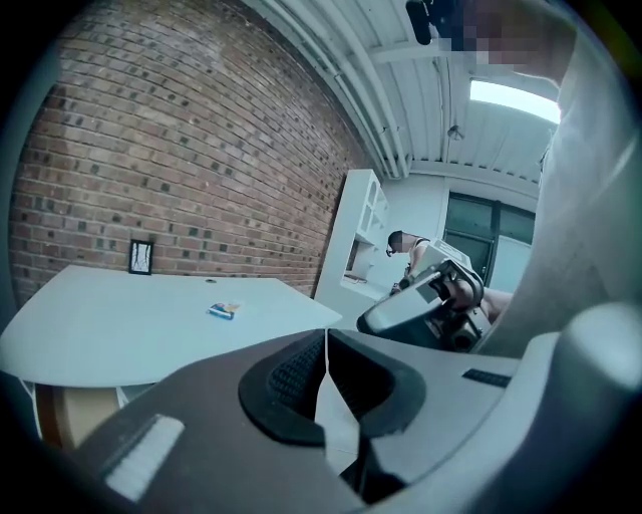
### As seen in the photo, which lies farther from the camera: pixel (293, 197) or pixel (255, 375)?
pixel (293, 197)

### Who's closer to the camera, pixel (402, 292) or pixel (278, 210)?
pixel (402, 292)

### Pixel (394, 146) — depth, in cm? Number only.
176.1

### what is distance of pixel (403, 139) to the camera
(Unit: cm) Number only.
183.0

